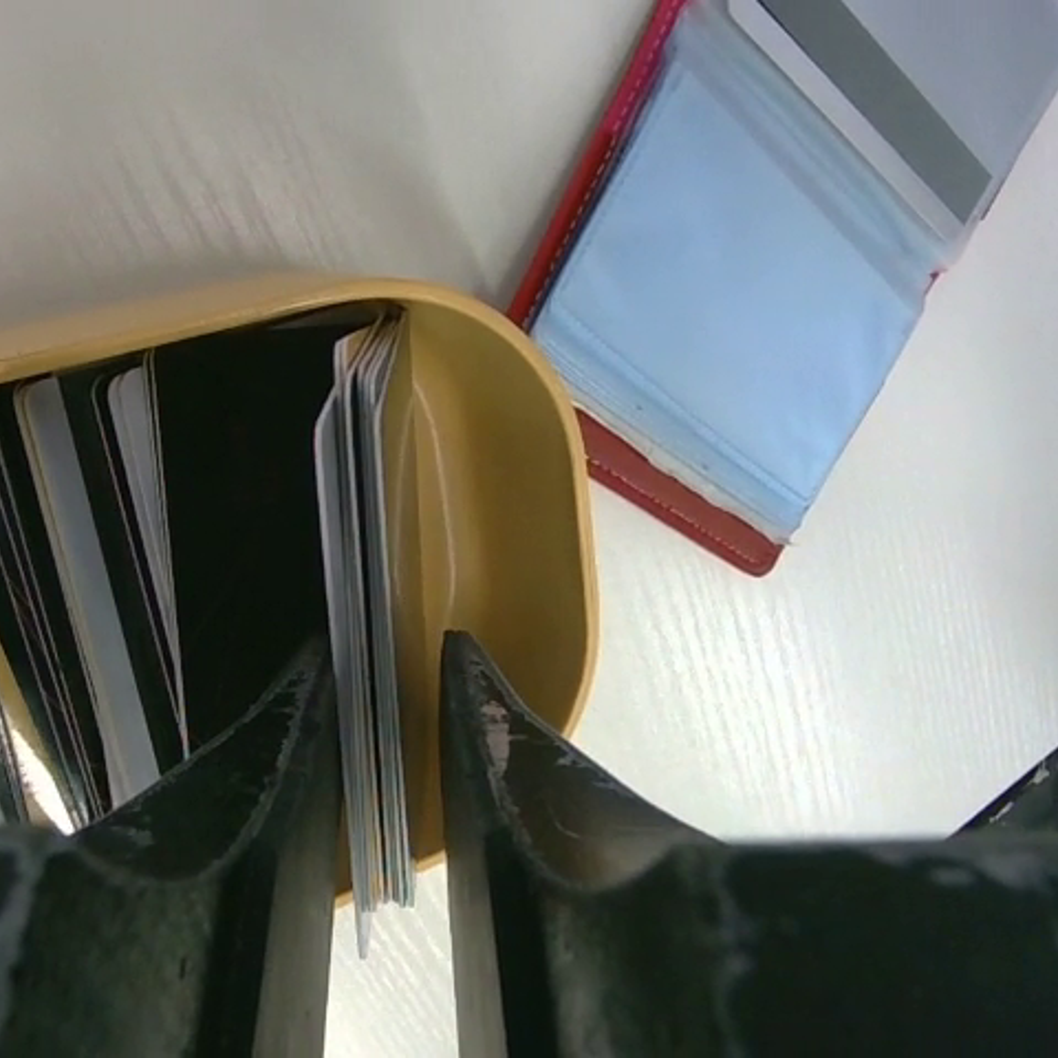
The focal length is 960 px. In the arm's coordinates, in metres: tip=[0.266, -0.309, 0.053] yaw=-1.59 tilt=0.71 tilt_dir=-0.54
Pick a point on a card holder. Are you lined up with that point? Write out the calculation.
Card holder: pixel (721, 309)
Going straight down, the gripper lands at: (302, 570)
Offset right in the image ≈ 0.089 m
Offset up in the image ≈ 0.050 m
Image right, in the arm's axes = (cos(yaw), sin(yaw)) = (cos(-1.59), sin(-1.59)) = (-0.019, -1.000)
Image up, in the arm's axes = (-sin(yaw), cos(yaw)) = (1.000, -0.019)
Move = offset right × image right + offset up × image up = 0.089 × (-0.019, -1.000) + 0.050 × (1.000, -0.019) = (0.048, -0.090) m
Goal = tip + move = (0.266, -0.309) + (0.048, -0.090) = (0.314, -0.399) m
Length of the move = √(0.048² + (-0.090)²) = 0.102 m
Lined up (within 0.02 m)? 0.102 ≥ 0.02, so no
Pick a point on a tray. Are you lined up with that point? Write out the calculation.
Tray: pixel (536, 574)
Going straight down, the gripper lands at: (302, 570)
Offset right in the image ≈ 0.034 m
Offset up in the image ≈ 0.005 m
Image right, in the arm's axes = (cos(yaw), sin(yaw)) = (cos(-1.59), sin(-1.59)) = (-0.019, -1.000)
Image up, in the arm's axes = (-sin(yaw), cos(yaw)) = (1.000, -0.019)
Move = offset right × image right + offset up × image up = 0.034 × (-0.019, -1.000) + 0.005 × (1.000, -0.019) = (0.004, -0.034) m
Goal = tip + move = (0.266, -0.309) + (0.004, -0.034) = (0.270, -0.343) m
Length of the move = √(0.004² + (-0.034)²) = 0.034 m
Lined up (within 0.02 m)? 0.034 ≥ 0.02, so no
